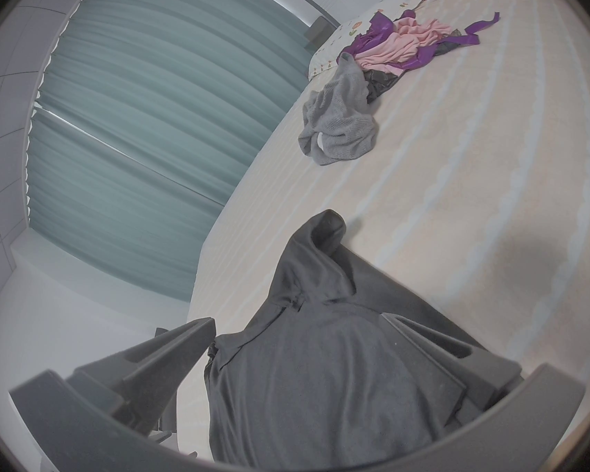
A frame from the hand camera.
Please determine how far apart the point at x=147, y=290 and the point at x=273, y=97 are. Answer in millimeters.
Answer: approx. 2681 mm
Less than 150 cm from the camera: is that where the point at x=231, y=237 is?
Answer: yes
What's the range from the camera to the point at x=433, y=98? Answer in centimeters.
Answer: approx. 19.0 cm
